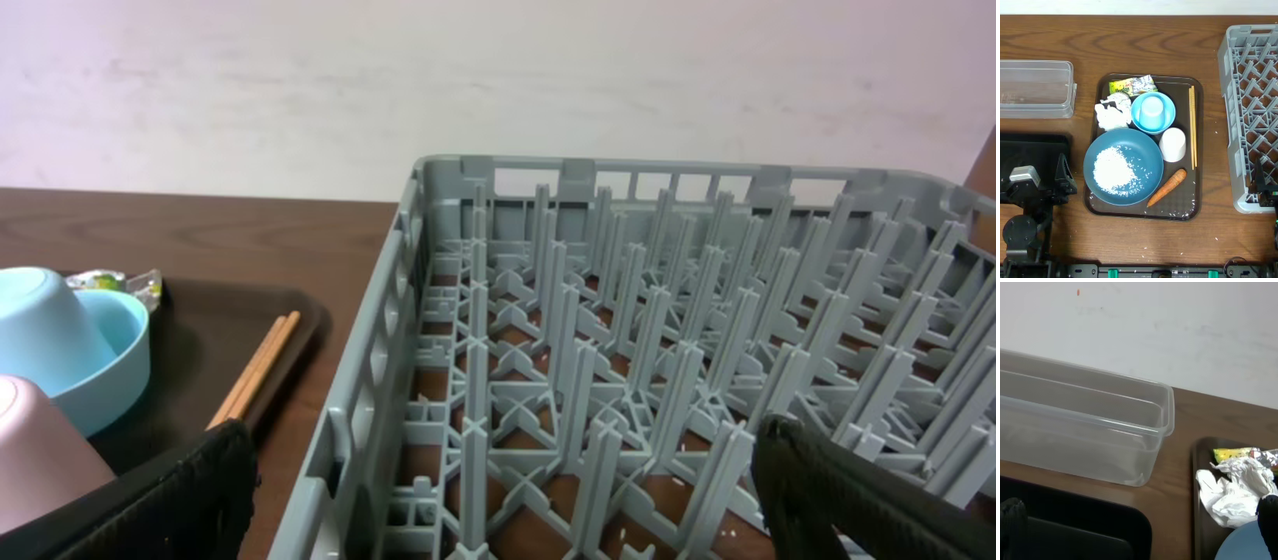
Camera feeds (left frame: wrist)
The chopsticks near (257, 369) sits 340 mm from the camera.
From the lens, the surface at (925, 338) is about 403 mm away.
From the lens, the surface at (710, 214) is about 436 mm away.
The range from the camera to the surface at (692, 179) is 463 mm.
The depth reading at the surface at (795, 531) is 79 mm.
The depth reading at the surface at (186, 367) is 356 mm.
